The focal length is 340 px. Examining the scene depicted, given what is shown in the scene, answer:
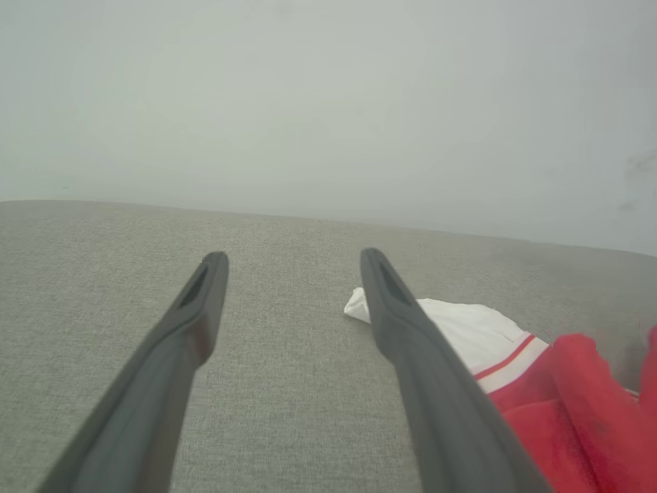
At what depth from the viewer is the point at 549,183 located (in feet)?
2.187

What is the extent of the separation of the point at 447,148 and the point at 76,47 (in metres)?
0.625

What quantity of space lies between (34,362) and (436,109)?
0.609 metres

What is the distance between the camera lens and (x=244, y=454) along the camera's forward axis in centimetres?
18.6

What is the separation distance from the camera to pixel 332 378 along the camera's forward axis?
23.6cm

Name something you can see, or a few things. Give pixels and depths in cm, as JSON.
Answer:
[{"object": "garment", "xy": [593, 403], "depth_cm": 18.7}]

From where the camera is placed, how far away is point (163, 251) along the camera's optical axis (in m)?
0.331

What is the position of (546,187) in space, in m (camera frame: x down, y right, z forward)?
(-0.117, 0.428, 0.670)

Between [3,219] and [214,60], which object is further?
[214,60]

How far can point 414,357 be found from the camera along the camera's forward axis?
2.85 inches

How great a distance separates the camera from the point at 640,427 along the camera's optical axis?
175 mm

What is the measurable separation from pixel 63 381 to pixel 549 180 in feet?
2.581

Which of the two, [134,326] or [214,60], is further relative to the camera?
[214,60]

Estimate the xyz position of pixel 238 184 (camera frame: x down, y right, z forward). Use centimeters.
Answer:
(-11.4, -16.7, 60.3)

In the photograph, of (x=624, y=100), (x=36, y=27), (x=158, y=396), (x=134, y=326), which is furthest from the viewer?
(x=624, y=100)

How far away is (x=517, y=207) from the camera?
687 mm

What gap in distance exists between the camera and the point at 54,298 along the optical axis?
25.5 centimetres

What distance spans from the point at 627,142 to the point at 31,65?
1.049m
